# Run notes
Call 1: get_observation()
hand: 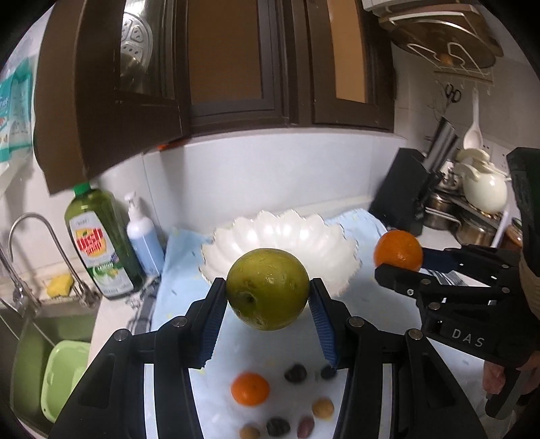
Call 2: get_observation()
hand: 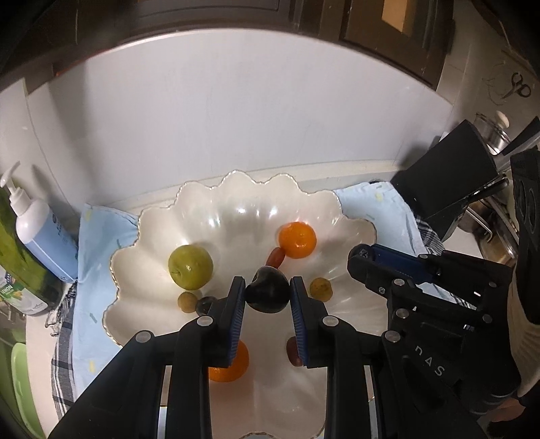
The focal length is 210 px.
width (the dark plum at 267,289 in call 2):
25 mm.
